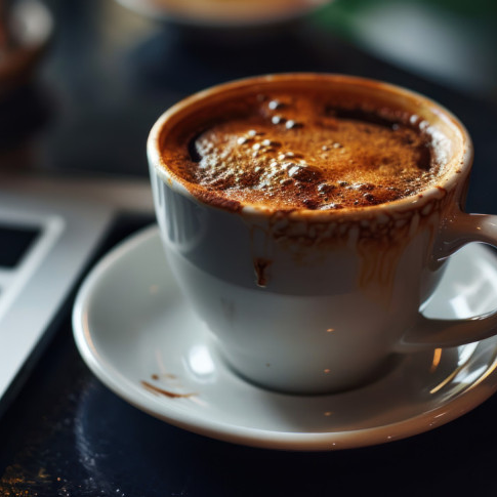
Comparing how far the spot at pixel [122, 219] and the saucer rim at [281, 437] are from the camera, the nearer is the saucer rim at [281, 437].
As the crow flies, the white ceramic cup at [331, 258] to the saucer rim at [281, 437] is 2 in.
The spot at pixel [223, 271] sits 13 in from the camera.
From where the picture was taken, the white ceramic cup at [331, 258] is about 12 in away.
